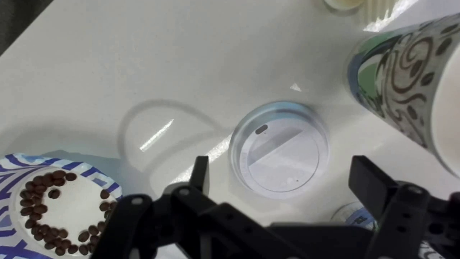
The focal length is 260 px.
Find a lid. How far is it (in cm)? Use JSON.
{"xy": [280, 153], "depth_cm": 24.1}
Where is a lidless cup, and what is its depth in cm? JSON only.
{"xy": [406, 83], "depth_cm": 13.3}
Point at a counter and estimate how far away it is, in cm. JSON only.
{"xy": [201, 60], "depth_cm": 21.2}
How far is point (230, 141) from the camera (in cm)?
23.5
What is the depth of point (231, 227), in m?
0.086
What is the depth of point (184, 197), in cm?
11.2
